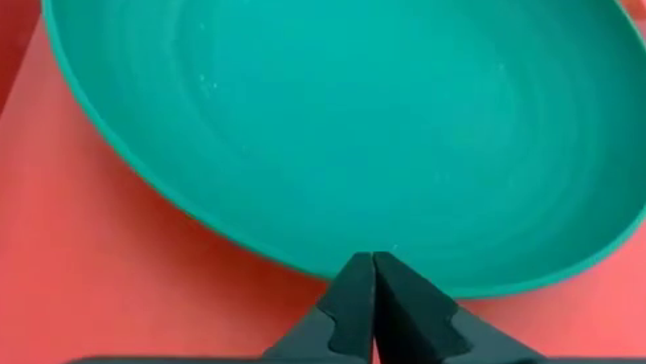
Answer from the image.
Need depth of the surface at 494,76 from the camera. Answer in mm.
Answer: 209 mm
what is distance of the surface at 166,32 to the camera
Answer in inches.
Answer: 6.8 in
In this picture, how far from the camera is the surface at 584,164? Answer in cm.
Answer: 17.8 cm
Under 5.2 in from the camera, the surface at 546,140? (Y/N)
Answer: N
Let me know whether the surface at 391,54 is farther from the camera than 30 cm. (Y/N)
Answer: N
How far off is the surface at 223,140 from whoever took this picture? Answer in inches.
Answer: 6.3 in
